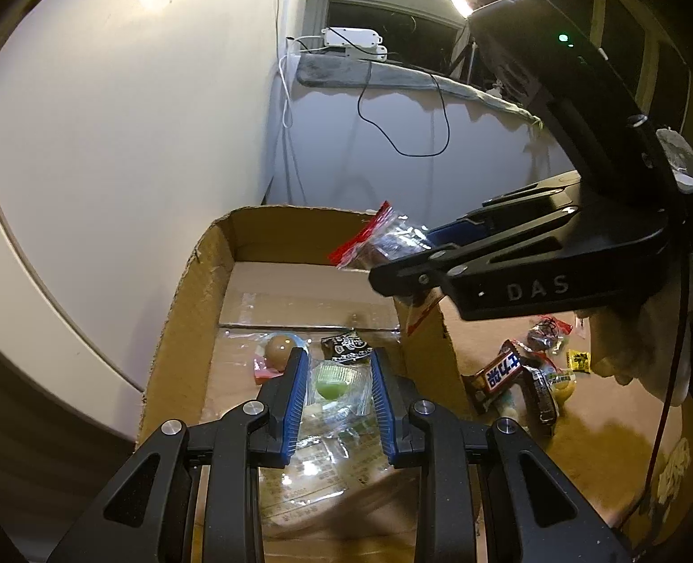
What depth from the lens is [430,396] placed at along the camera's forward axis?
0.549ft

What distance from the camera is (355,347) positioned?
0.182 meters

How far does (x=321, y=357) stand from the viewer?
0.203 m

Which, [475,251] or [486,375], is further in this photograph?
[486,375]

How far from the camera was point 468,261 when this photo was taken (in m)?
0.095

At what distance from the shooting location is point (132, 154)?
0.424ft

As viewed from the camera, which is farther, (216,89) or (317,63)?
(317,63)

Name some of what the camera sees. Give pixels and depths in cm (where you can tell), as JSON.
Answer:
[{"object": "yellow packet", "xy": [579, 361]}, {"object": "green sweet", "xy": [332, 387]}, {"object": "grey cloth", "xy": [411, 77], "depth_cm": 48.7}, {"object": "brown chocolate bar", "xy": [500, 374], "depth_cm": 19.6}, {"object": "open-topped cardboard box", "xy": [187, 310], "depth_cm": 16.3}, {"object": "grey cabinet", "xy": [344, 166], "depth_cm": 66.7}]

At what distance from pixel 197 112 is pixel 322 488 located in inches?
12.79

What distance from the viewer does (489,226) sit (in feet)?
0.454

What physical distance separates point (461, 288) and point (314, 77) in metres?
0.619

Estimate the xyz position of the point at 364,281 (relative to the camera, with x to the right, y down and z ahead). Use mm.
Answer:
(18, 0, 265)

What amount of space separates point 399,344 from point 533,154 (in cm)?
76.1

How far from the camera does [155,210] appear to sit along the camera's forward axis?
177mm

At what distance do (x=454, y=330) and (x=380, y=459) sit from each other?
0.155m

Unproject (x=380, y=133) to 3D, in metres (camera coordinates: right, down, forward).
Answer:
(0.086, -0.362, 0.600)

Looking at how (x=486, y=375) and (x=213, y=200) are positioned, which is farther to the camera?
(x=213, y=200)

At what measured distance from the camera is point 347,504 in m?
0.112
